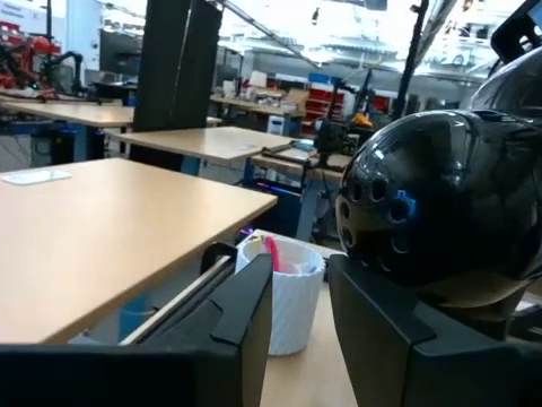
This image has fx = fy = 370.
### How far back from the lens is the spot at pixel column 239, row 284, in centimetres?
About 8.1 cm

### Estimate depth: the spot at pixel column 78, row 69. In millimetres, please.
About 3454 mm

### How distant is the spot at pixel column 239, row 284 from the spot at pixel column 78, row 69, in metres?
About 4.039 m

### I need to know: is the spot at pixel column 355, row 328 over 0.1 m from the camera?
No

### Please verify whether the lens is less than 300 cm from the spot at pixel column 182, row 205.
Yes

